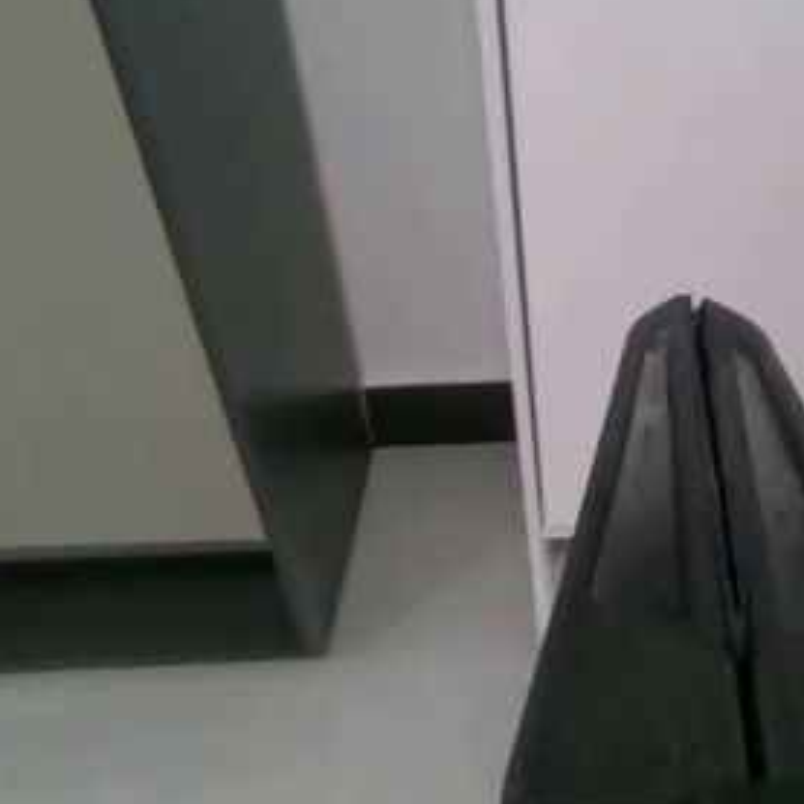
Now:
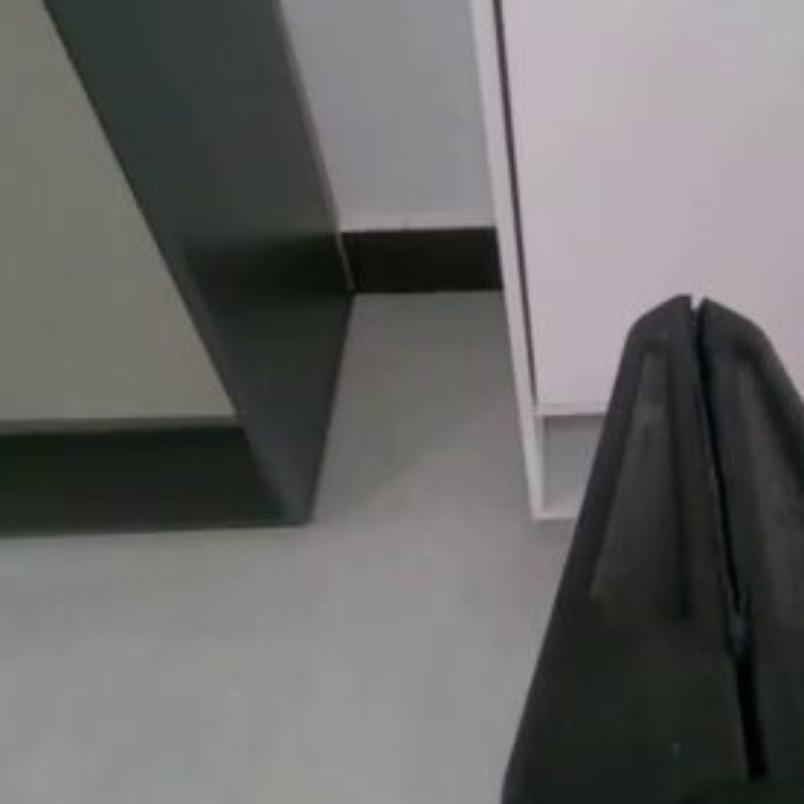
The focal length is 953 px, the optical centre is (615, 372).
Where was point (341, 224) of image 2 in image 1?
[364, 380]
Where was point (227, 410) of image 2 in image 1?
[258, 534]
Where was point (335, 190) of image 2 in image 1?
[361, 347]
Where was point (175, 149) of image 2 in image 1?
[232, 294]
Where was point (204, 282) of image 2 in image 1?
[248, 412]
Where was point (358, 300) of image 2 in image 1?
[377, 453]
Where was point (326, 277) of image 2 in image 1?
[350, 431]
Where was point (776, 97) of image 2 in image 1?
[749, 239]
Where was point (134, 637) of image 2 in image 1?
[151, 767]
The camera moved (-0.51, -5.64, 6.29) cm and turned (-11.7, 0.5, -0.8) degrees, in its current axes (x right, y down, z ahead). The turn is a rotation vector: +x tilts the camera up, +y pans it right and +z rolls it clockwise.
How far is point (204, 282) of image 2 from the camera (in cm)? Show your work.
Same point in image 1: (248, 412)
Lens distortion: small
Without the rotation = (248, 412) rotated by (11.7, -0.5, 0.8) degrees = (234, 210)
Disparity in y = 210 - 282 = -72 px
Pixels from centre = 210 - 372 = -162 px
Depth = (focal length * move down - pixels from centre * move ahead) / disparity = (953 * (-5.64) - (-162) * 6.29) / (-72) = (-5374.92 - (-1018.98)) / (-72) = -4355.94 / (-72) = 60.5 cm
